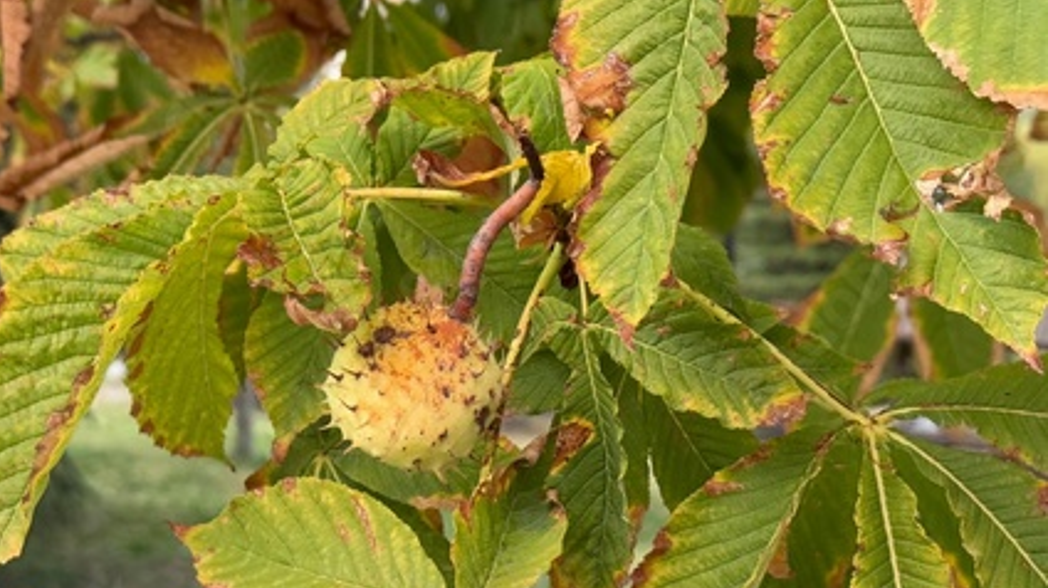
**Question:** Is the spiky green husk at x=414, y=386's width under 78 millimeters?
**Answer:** Yes.

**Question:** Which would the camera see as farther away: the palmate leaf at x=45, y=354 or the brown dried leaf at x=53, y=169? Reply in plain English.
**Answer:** The brown dried leaf is further away.

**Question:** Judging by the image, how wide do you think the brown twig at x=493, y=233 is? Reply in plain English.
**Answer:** 6 millimeters, roughly.

